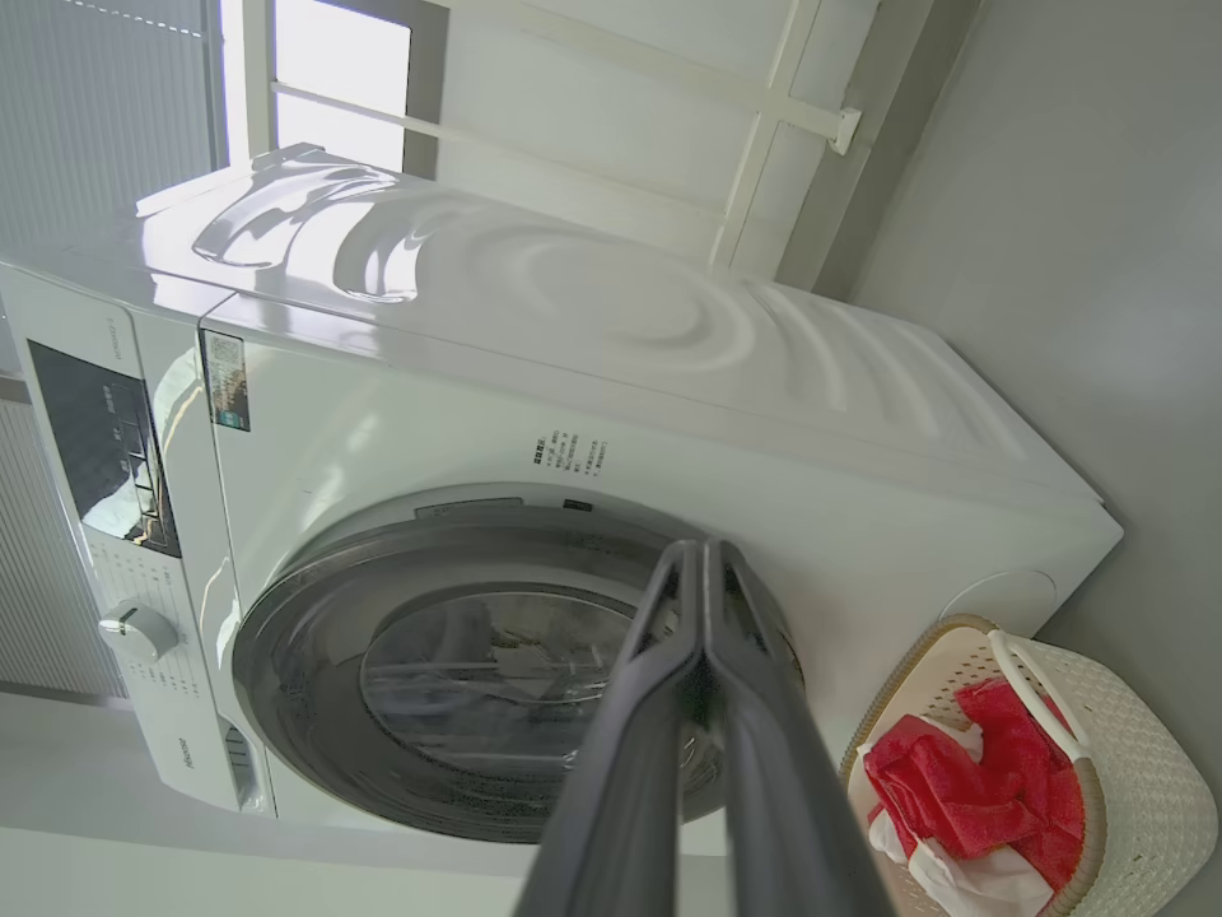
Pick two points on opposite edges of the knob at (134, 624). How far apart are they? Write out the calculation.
Actual span ≈ 5.3 cm
Endpoints: (118, 604), (160, 657)
Apparent span = √((160 − 118)² + (657 − 604)²) = 68 px
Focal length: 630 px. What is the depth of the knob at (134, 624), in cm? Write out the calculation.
Distance from the camera = focal length × actual span ÷ apparent span = 630 × 5.3 ÷ 68 = 49.1 cm
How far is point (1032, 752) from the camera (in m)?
0.492
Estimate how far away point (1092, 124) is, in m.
0.635
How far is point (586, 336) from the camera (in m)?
0.495
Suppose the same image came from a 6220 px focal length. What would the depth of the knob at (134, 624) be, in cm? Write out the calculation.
Distance from the camera = focal length × actual span ÷ apparent span = 6220 × 5.3 ÷ 68 = 484.8 cm
